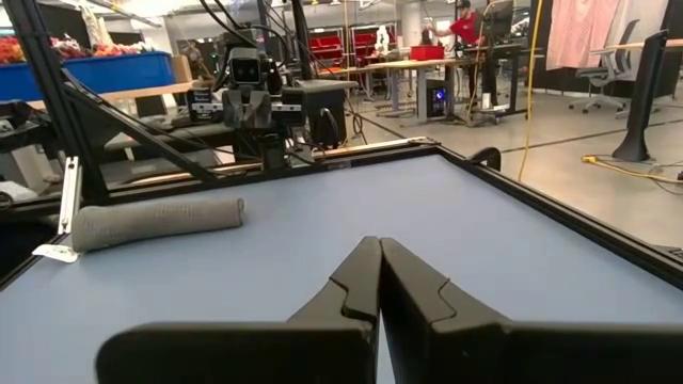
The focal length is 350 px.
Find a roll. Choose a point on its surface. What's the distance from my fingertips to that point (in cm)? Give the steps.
Where the fingertips would meet: at (375, 252), depth ≈ 10.9 cm
Roll: at (154, 222), depth ≈ 51.3 cm
Ahead = object depth − fingertip depth = 51.3 − 10.9 = 40.4 cm
Right of the fingertips ≈ -29.0 cm
Down from the fingertips ≈ 2.5 cm
Straight-line distance = √(ahead² + right² + down²) = √(40.4² + (-29.0)² + 2.5²) = 49.8 cm
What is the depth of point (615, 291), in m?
0.316
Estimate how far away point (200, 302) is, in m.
0.367
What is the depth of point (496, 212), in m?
0.494
